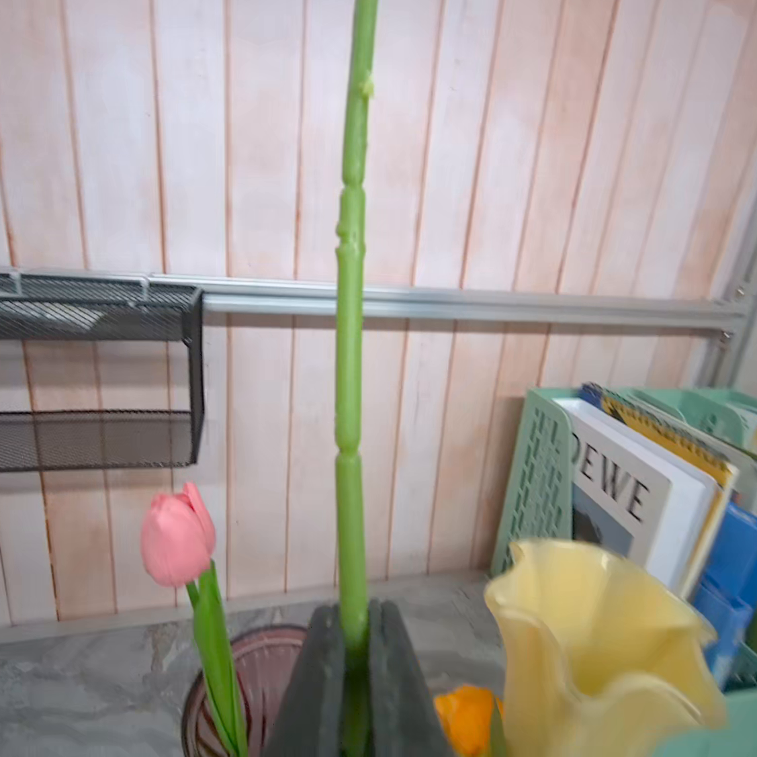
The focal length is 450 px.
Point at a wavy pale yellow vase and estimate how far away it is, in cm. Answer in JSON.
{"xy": [592, 627], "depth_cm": 36.3}
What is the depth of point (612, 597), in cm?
35.3
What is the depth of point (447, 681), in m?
0.496
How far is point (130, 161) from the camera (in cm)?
44.1
